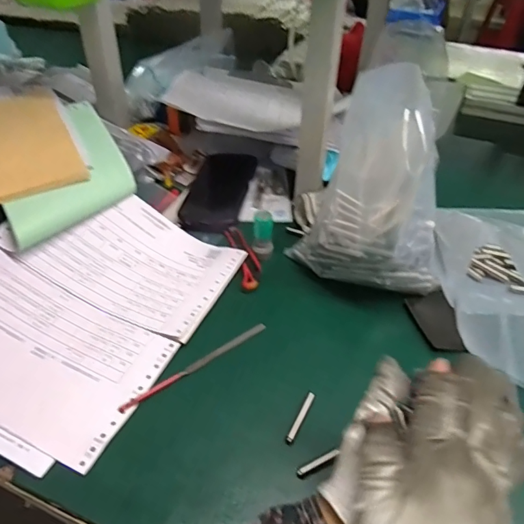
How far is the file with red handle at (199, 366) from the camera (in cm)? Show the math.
Edges: (119, 411), (265, 325)
Real size: about 15.9 cm
Size in pixels = sqrt((265 - 119)^2 + (411 - 325)^2) = 169 px
Focal length: about 450 px
Distance = focal length * real size / size in pixels = 450 * 15.9 / 169 = 42.3 cm
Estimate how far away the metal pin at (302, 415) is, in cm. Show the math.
Edges: (312, 392), (287, 444)
Real size: about 4.9 cm
Size in pixels = sqrt((312 - 287)^2 + (444 - 392)^2) = 58 px
Distance = focal length * real size / size in pixels = 450 * 4.9 / 58 = 38.0 cm
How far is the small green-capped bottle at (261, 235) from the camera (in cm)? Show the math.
Edges: (263, 210), (262, 260)
Real size: about 5.8 cm
Size in pixels = sqrt((263 - 262)^2 + (260 - 210)^2) = 50 px
Distance = focal length * real size / size in pixels = 450 * 5.8 / 50 = 52.2 cm
